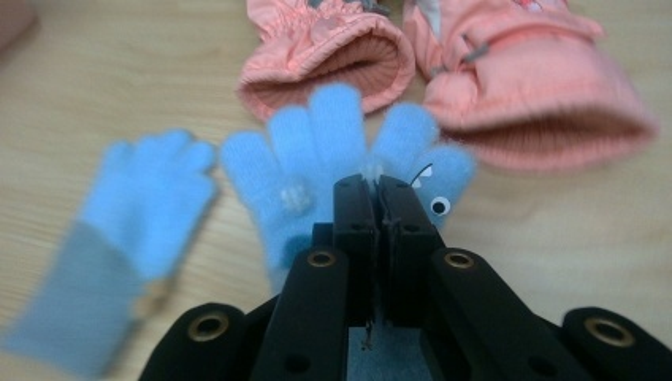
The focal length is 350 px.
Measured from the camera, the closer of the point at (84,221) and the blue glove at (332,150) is the blue glove at (332,150).
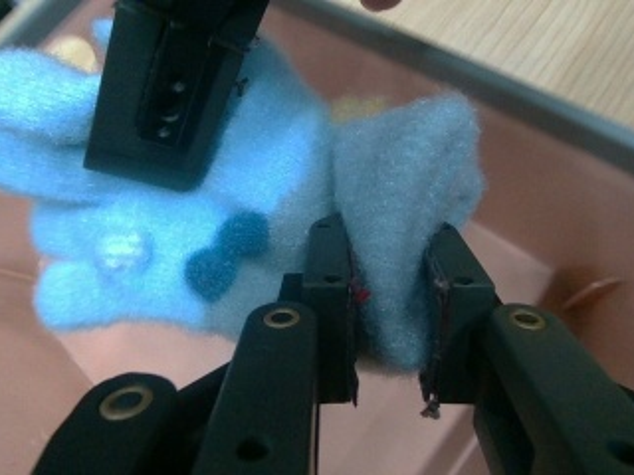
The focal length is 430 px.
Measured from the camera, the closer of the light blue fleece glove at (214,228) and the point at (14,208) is the light blue fleece glove at (214,228).
